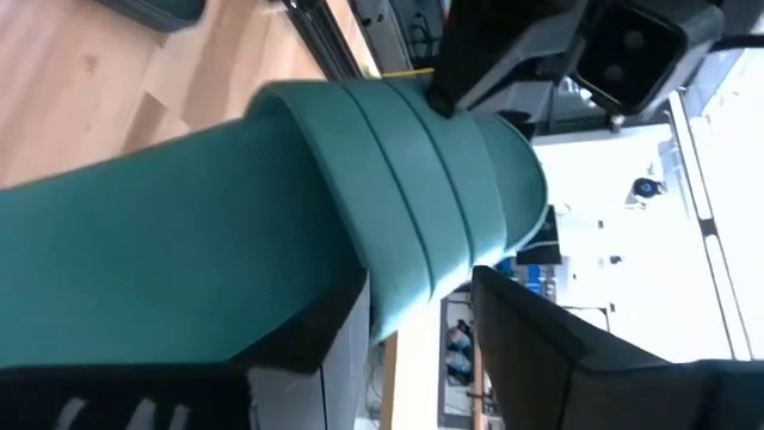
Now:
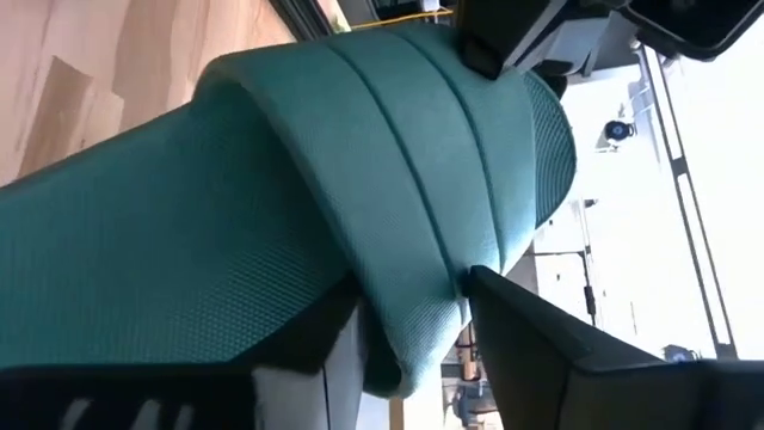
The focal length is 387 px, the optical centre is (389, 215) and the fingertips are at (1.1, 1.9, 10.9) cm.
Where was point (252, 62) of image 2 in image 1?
[290, 89]
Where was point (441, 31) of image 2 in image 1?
[417, 84]
